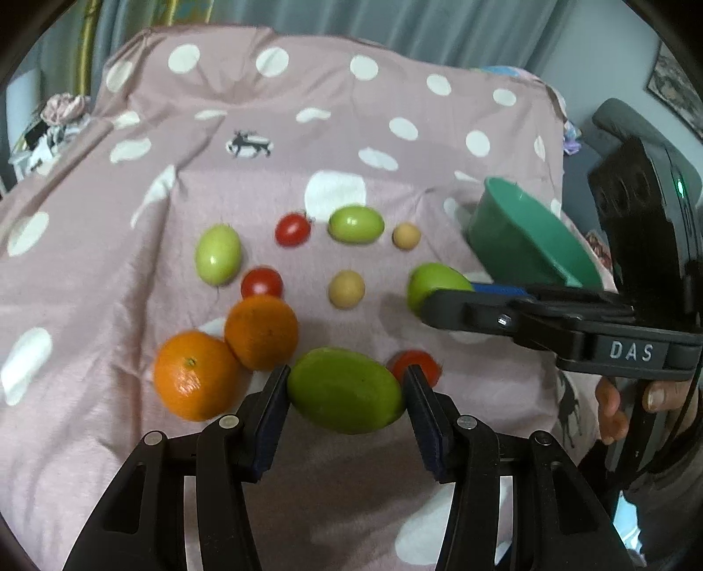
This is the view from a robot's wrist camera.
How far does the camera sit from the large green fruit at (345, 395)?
0.098 m
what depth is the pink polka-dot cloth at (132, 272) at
0.130 m
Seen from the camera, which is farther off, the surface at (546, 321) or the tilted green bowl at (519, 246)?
the tilted green bowl at (519, 246)
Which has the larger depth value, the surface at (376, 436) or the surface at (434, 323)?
the surface at (376, 436)
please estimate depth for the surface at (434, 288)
0.131 m
